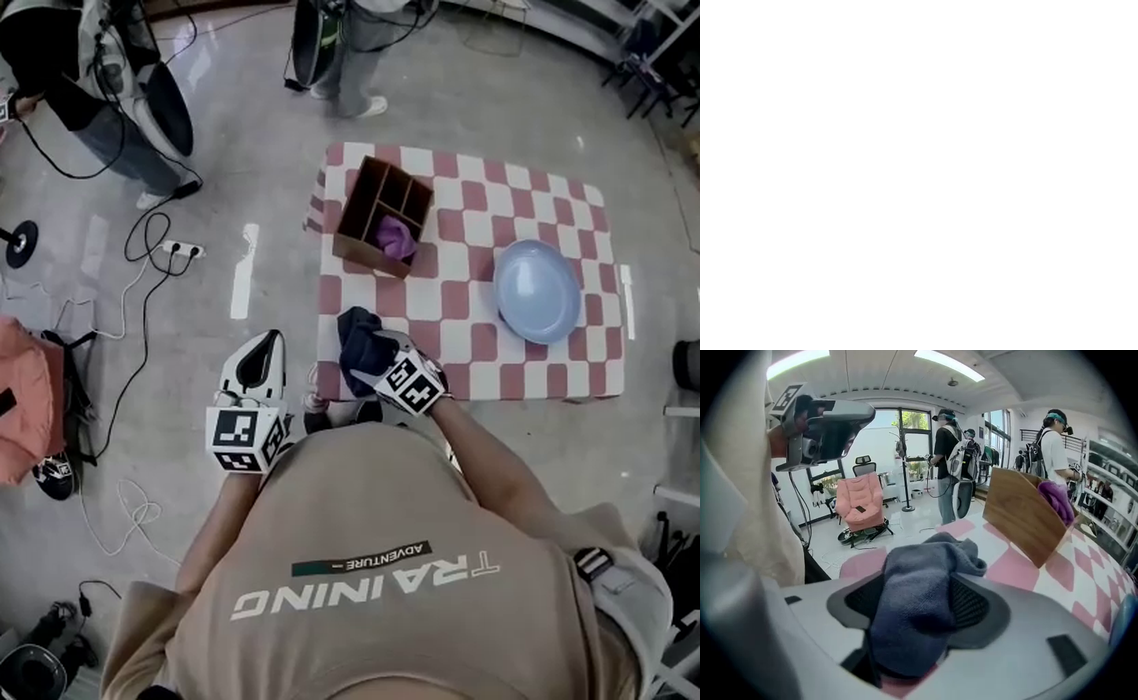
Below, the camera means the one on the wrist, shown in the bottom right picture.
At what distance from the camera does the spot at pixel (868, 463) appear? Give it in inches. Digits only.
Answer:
78.3
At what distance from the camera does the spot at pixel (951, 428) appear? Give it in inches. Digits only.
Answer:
31.7
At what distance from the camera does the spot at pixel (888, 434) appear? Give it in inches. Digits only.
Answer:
86.2
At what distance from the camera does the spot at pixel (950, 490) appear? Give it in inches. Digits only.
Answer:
42.4
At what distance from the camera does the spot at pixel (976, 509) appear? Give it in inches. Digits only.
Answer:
83.5
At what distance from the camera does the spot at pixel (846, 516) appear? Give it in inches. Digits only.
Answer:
43.8
